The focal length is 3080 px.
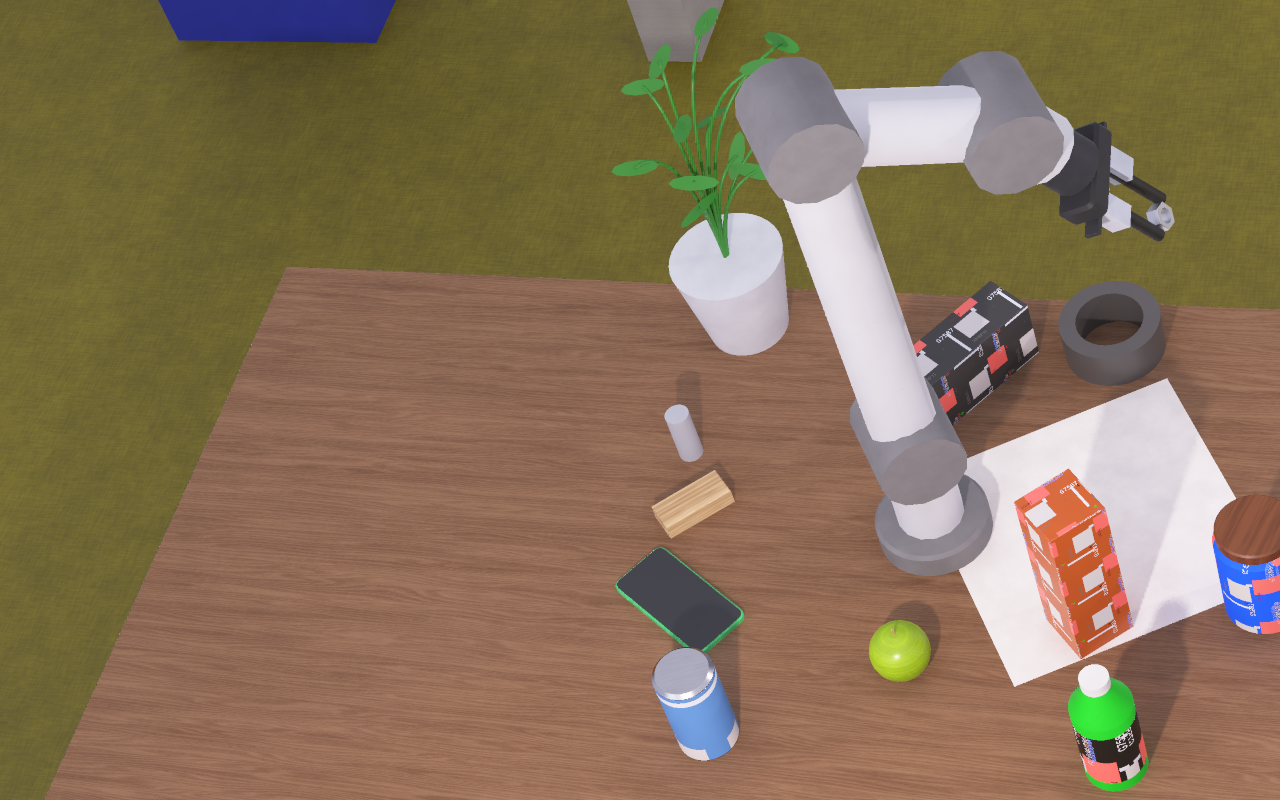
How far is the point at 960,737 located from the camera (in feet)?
10.442

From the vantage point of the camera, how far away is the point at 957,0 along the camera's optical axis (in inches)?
192.80

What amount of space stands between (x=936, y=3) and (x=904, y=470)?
185.9cm

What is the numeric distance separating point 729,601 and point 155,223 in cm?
197.6

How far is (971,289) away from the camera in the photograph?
4.495 meters

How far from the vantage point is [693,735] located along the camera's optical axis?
3.207m

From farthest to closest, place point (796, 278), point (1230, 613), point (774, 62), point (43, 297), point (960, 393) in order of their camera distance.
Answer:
1. point (43, 297)
2. point (796, 278)
3. point (960, 393)
4. point (1230, 613)
5. point (774, 62)

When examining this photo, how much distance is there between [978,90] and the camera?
115.54 inches

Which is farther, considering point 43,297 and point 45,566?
point 43,297

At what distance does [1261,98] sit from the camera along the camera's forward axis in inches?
180.67

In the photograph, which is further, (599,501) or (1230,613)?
(599,501)

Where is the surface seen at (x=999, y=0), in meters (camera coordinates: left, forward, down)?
(-0.568, 4.872, -0.631)

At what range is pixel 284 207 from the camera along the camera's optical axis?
499.6 centimetres

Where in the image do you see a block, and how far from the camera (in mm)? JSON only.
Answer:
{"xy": [693, 504], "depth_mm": 3448}

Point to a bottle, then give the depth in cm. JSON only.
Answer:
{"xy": [1107, 730], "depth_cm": 301.3}

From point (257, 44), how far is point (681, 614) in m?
2.203

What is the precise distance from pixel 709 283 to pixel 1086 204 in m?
0.625

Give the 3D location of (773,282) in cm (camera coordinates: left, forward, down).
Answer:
(-15.2, 351.9, -13.4)

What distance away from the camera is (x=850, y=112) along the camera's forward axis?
9.442 feet
